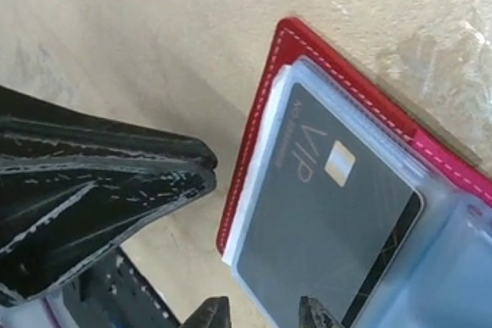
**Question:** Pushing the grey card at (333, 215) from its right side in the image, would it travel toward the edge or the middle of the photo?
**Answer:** the middle

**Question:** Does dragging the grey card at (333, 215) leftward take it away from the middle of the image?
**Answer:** no

